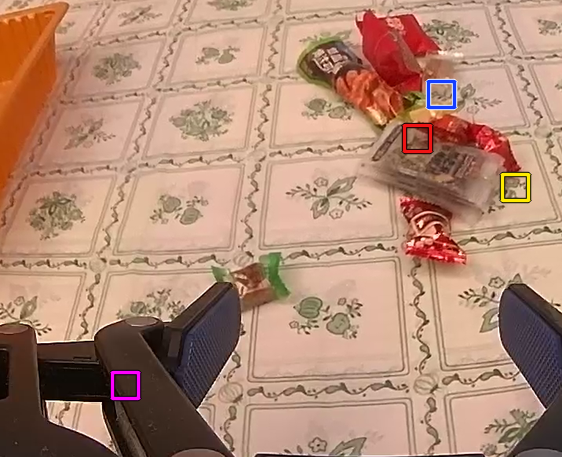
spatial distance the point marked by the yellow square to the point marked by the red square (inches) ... 2.8
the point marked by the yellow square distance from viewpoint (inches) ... 13.9
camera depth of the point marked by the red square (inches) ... 14.5
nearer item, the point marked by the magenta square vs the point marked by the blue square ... point marked by the magenta square
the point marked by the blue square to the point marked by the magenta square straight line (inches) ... 15.3
